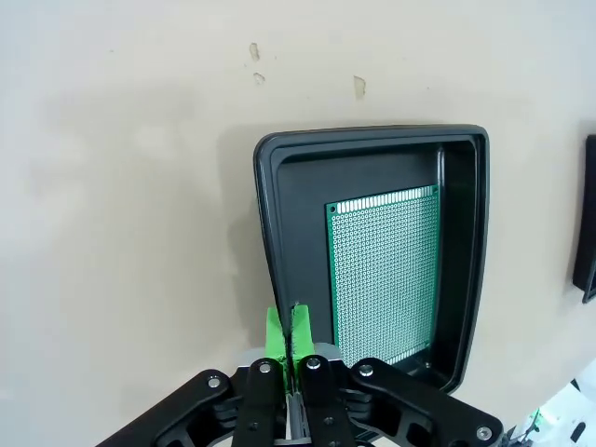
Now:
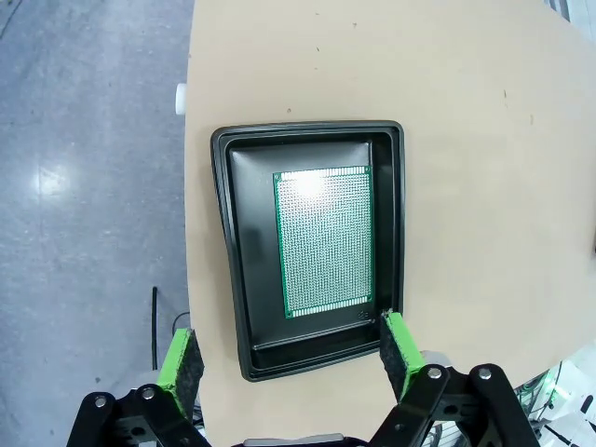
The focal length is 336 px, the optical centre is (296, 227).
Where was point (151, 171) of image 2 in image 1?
hidden
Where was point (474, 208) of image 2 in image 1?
[200, 305]
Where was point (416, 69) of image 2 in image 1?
[20, 94]
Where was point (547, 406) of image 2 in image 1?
[533, 430]
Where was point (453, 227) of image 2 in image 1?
[160, 342]
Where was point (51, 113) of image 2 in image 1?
out of view
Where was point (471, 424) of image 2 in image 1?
on the gripper
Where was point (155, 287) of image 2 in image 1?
hidden
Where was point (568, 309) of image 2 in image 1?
[520, 374]
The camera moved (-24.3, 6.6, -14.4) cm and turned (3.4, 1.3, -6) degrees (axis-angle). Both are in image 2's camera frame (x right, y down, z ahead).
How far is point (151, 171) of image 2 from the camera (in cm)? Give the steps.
Match in image 1: hidden, so can't triangulate
Estimated depth ≈ 101.5 cm
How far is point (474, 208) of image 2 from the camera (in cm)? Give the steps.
Match in image 1: (200, 305)
Lens distortion: too large to triangulate
Estimated depth ≈ 31.2 cm
